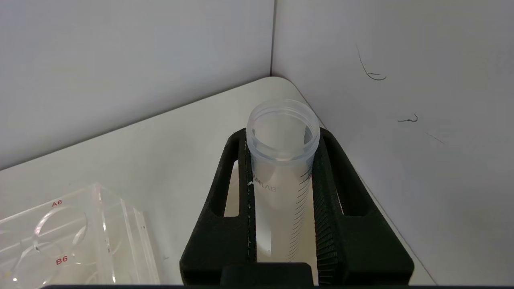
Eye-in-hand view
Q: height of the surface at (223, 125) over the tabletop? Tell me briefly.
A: Its height is 0mm.
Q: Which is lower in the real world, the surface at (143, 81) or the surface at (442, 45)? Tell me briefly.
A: It's the surface at (143, 81).
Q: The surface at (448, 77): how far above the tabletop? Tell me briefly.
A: Its height is 137mm.
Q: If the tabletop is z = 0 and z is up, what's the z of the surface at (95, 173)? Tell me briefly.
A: It's 0mm up.
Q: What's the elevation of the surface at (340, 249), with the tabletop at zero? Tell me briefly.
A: It's 156mm up.
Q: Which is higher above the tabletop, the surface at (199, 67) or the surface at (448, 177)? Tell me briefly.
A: The surface at (448, 177) is higher.
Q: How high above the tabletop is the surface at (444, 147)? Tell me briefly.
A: Its height is 103mm.
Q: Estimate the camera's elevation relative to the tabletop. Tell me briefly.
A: It's 232mm up.
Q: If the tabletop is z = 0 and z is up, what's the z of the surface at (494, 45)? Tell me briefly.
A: It's 160mm up.
